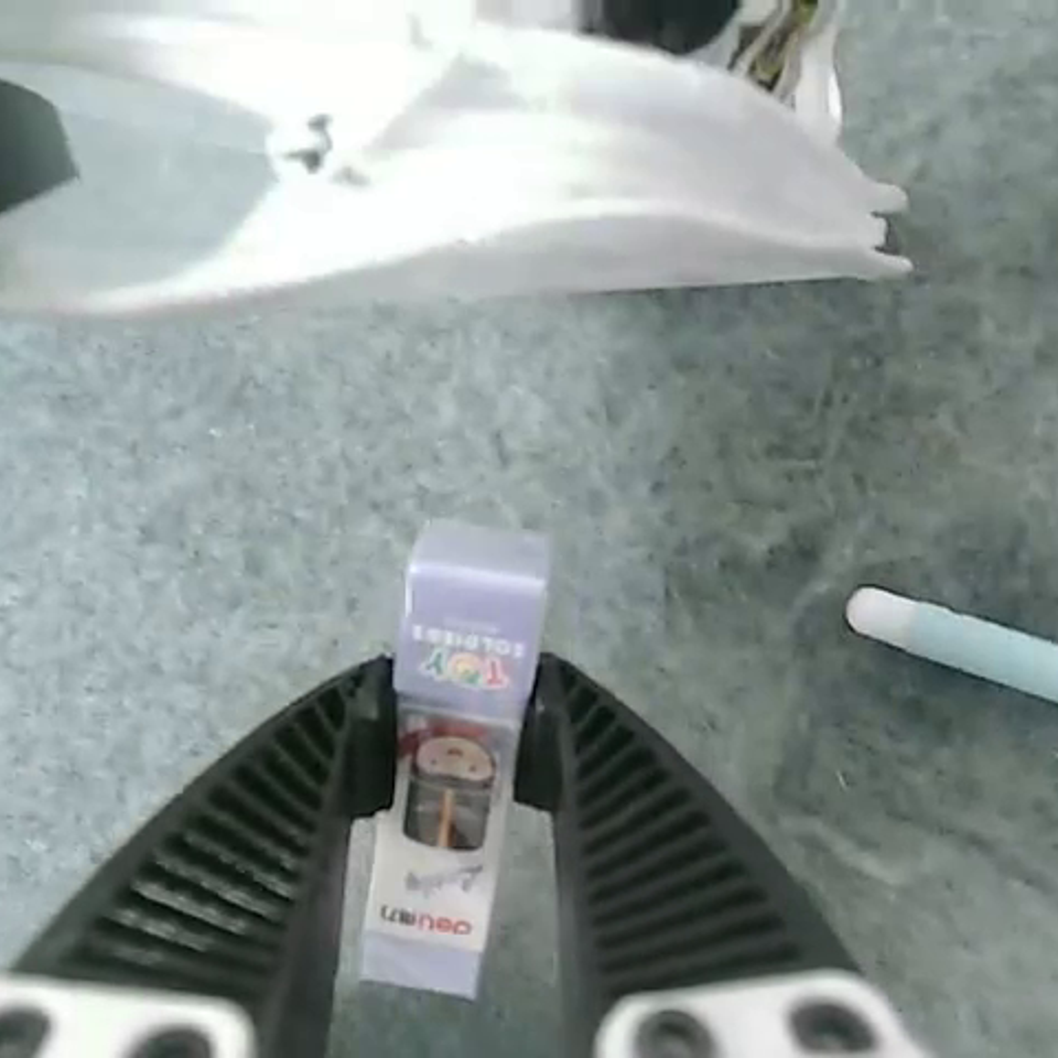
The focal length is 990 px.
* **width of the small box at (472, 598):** 0.015m
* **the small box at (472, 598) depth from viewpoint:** 0.121m
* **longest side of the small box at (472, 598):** 0.067m
